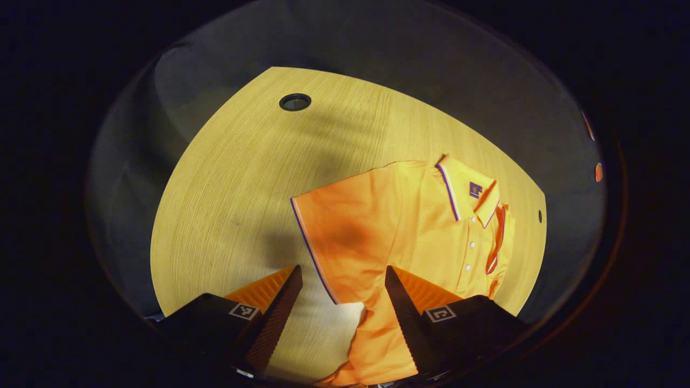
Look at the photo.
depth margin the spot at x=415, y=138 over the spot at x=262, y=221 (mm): 79
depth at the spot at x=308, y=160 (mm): 217
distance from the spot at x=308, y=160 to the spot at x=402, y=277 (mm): 186
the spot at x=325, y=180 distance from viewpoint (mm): 214
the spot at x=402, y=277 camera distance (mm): 123
